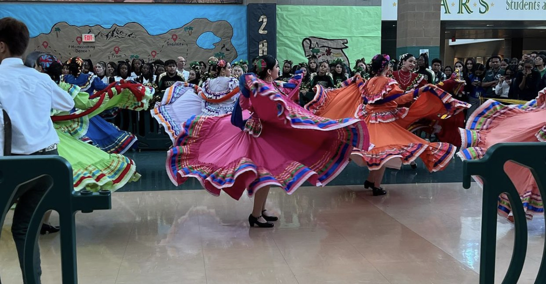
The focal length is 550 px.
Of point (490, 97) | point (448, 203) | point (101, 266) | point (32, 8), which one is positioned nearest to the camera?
point (101, 266)

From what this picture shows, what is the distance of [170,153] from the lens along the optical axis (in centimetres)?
495

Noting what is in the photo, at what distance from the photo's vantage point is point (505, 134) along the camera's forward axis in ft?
16.0

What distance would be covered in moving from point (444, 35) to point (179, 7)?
10177 millimetres

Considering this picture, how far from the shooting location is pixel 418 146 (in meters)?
5.77

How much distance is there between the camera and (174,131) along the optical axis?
705 cm

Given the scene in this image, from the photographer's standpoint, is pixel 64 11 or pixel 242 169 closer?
pixel 242 169

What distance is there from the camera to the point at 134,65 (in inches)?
420

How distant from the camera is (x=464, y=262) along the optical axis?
157 inches

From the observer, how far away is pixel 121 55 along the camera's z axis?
13961mm

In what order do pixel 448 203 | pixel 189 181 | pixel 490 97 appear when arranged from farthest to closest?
pixel 490 97
pixel 189 181
pixel 448 203

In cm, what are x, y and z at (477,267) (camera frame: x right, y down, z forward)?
(143, 88, 386)

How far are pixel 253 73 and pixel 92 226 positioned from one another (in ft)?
6.57

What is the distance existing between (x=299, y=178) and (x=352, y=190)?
212 centimetres

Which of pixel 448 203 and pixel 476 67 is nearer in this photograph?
pixel 448 203

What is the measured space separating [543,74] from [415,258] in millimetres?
6170

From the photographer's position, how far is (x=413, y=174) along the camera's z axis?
7.40 m

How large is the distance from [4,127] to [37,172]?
41.7 inches

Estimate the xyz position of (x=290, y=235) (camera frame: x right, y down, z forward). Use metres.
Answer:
(0.15, 0.80, 4.68)

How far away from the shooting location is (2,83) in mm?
2979

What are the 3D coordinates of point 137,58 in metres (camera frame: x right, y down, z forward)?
(-3.46, -2.14, 13.98)

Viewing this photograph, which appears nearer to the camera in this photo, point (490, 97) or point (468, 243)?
point (468, 243)

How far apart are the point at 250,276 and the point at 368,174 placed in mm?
3999
